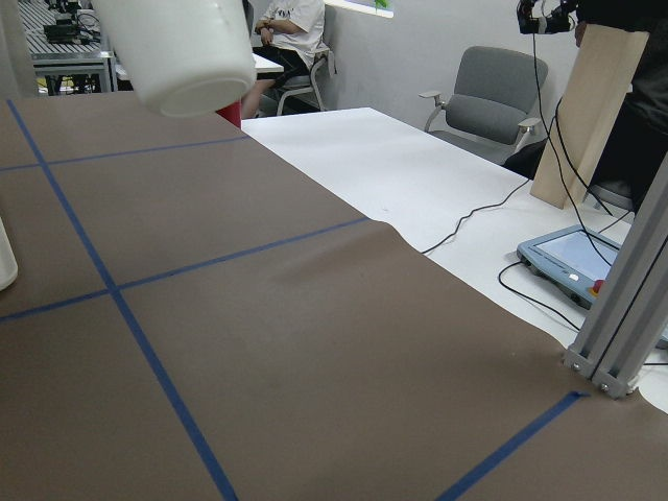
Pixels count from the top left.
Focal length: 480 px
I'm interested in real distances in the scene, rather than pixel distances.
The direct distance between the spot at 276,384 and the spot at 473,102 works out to 239 centimetres.
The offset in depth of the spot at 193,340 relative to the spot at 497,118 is -194 centimetres.
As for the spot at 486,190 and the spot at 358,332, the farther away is the spot at 486,190.
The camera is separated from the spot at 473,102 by 254 centimetres.
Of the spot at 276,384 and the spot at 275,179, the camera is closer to the spot at 276,384.
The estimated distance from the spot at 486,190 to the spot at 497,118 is 142 centimetres.
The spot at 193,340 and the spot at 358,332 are 18 centimetres apart.
